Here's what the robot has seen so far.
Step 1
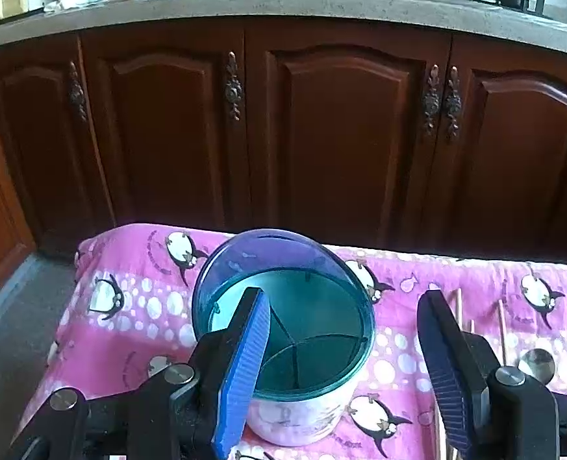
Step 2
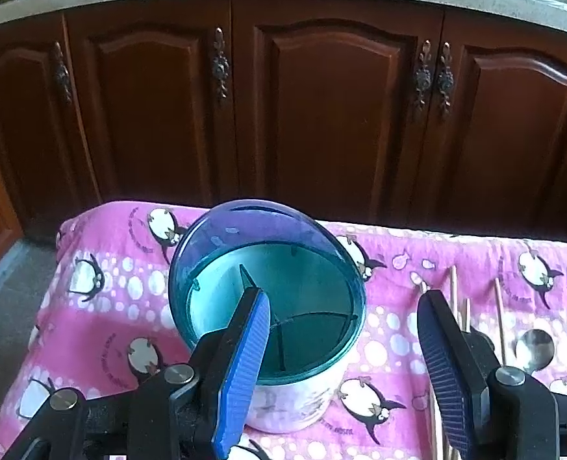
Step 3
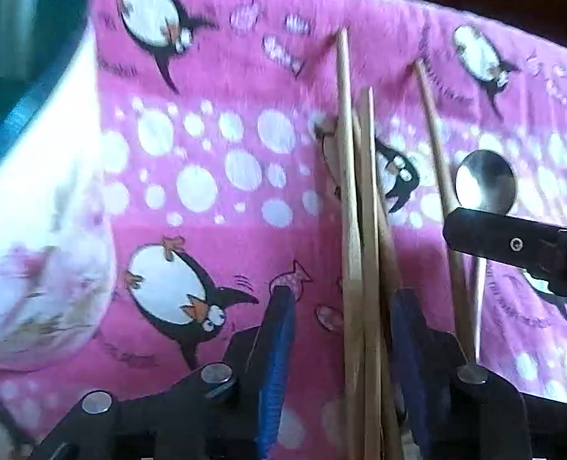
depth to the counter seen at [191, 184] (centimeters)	18.2
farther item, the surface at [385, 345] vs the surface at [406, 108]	surface at [406, 108]
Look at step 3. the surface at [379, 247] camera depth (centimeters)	16.8
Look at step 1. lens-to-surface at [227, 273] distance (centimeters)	29.0
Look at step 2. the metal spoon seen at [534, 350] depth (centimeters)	31.5
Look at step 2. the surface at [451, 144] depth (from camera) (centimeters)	77.6
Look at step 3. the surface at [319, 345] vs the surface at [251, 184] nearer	surface at [319, 345]
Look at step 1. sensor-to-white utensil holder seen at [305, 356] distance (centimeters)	26.8
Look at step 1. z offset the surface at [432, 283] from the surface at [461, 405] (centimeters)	30.8
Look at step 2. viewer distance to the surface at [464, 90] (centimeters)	69.7
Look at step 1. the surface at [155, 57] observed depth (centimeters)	76.3
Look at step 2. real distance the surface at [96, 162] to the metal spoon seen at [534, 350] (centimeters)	99.0
